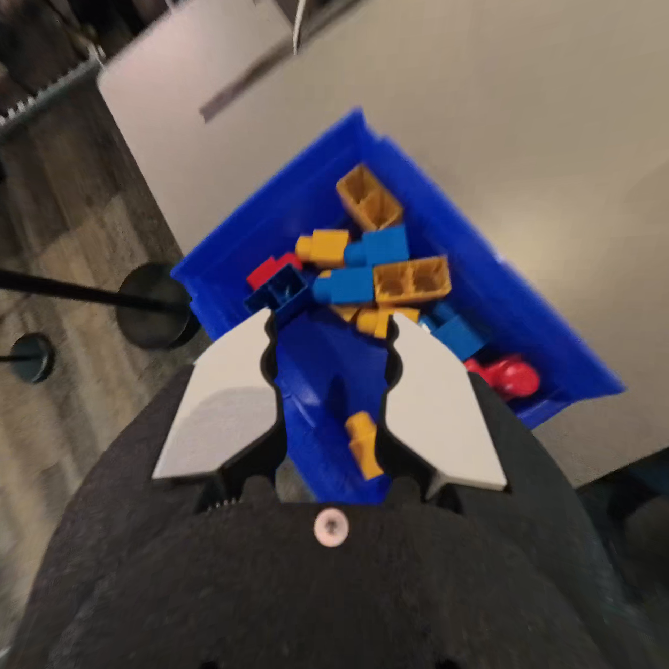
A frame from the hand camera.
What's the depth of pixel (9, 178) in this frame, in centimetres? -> 145.9
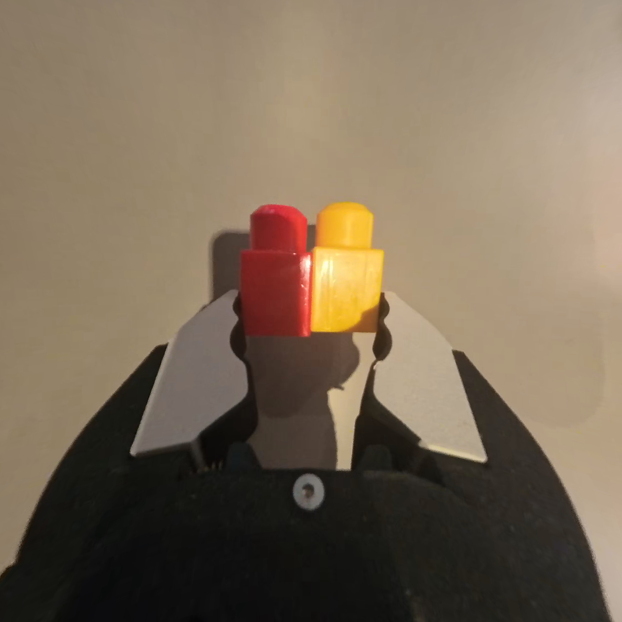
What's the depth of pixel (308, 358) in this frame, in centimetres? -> 18.6
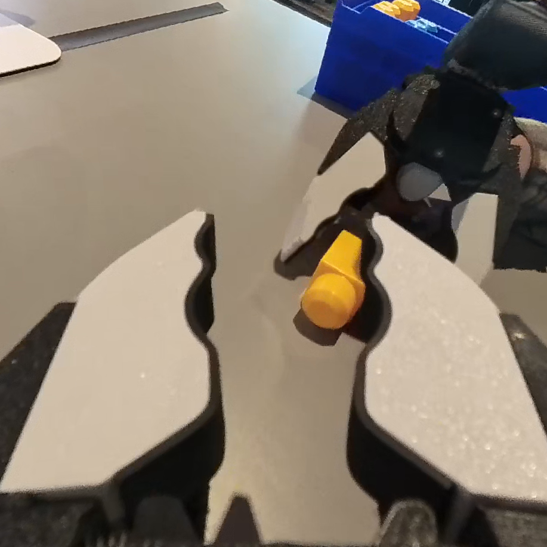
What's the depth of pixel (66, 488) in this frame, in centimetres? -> 6.4
